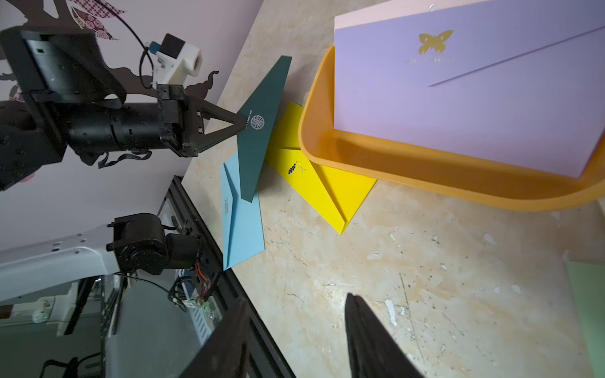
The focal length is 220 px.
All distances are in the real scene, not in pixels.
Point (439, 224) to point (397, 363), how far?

Just about 185 millimetres.

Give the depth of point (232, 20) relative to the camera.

I'd estimate 611 millimetres.

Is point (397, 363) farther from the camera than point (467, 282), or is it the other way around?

The more distant is point (467, 282).

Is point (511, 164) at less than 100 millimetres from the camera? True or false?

False.

